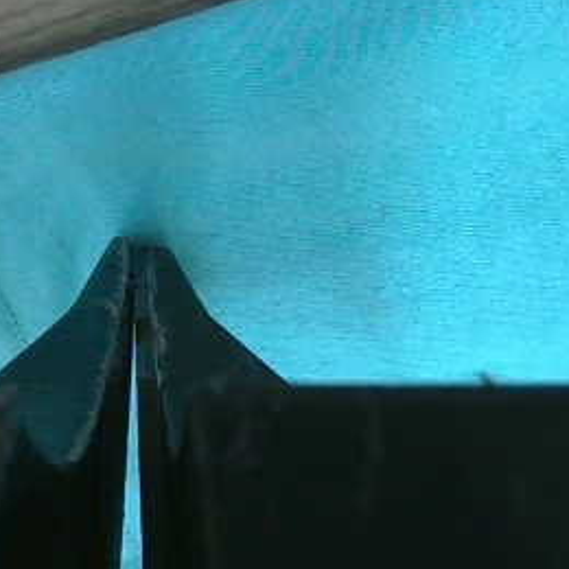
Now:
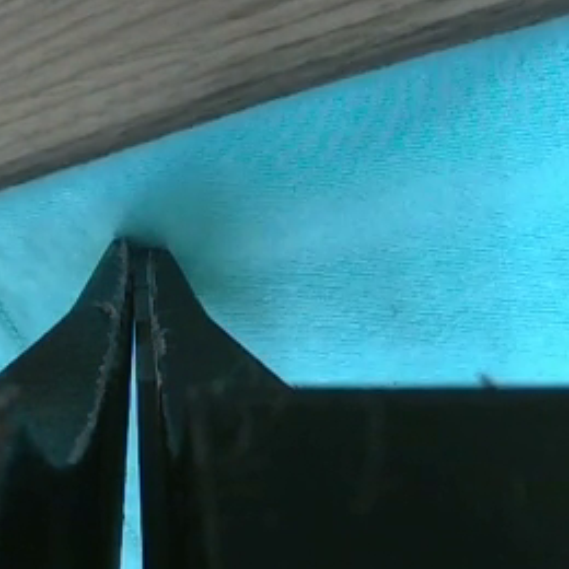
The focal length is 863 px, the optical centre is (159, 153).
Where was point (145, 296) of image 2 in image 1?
on the gripper
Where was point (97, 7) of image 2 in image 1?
out of view
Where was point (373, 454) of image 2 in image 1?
on the gripper
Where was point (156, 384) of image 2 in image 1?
on the gripper
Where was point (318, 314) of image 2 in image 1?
[298, 213]
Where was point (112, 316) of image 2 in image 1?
on the gripper
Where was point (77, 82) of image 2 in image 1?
out of view
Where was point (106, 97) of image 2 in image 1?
out of view
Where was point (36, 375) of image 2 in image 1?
on the gripper
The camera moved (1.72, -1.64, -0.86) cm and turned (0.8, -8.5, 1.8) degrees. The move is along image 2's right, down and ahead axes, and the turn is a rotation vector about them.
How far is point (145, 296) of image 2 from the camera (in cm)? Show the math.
Same point in image 1: it moves with the camera, so can't triangulate
Depth by eye ≈ 11.8 cm
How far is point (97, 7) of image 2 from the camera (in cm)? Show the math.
Same point in image 1: out of view, so can't triangulate
Depth by eye ≈ 13.5 cm
